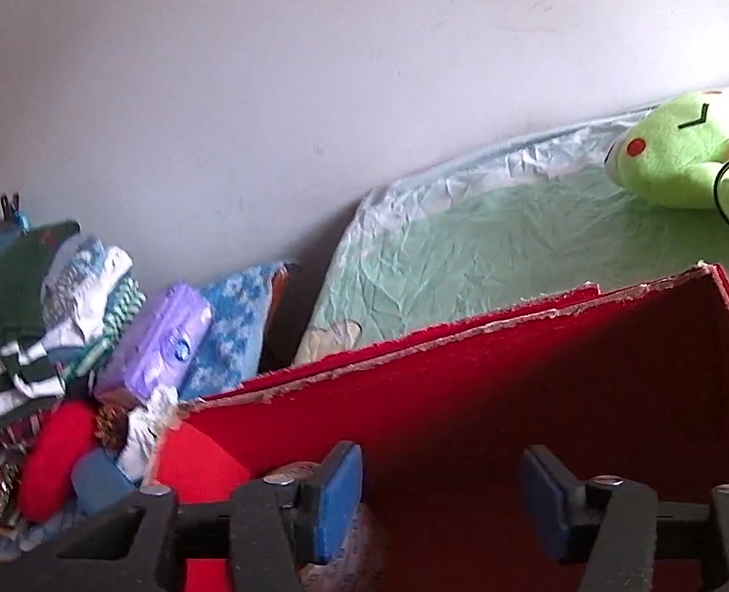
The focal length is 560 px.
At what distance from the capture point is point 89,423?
60.3 centimetres

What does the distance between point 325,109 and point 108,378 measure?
15.70 inches

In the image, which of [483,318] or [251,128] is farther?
[251,128]

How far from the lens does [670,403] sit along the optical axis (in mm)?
250

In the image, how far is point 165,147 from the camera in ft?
2.399

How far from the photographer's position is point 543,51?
0.535 m

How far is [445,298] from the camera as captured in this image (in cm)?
48.1

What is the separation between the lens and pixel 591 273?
1.362ft

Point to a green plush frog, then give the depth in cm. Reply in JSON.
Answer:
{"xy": [676, 154], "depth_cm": 36.2}

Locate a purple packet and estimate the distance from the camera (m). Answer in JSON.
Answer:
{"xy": [162, 346], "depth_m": 0.615}

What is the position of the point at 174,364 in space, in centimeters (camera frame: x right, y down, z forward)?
(-21.9, 7.6, 62.1)

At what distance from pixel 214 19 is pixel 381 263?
1.157ft

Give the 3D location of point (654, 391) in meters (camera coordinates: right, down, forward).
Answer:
(0.139, 0.046, 0.246)

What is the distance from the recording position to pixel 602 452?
0.935 feet

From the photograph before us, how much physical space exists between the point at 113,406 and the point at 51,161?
44.1 cm

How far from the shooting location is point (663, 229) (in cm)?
40.8

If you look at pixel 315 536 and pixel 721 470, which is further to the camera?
pixel 721 470

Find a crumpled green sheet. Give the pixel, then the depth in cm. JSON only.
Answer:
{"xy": [504, 232], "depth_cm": 50.9}

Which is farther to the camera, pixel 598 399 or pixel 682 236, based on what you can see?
pixel 682 236

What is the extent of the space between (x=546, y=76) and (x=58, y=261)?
2.118 ft
